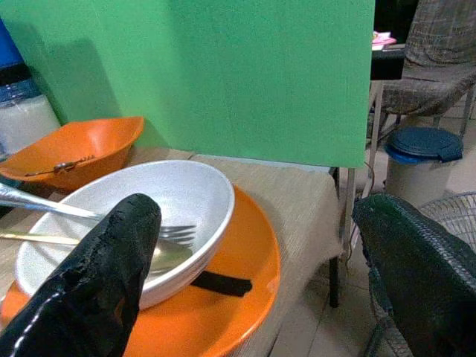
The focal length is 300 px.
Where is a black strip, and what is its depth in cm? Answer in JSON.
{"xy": [219, 282], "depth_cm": 24.3}
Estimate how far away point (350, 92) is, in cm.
31.7
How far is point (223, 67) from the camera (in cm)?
36.9
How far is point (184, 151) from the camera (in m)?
0.479
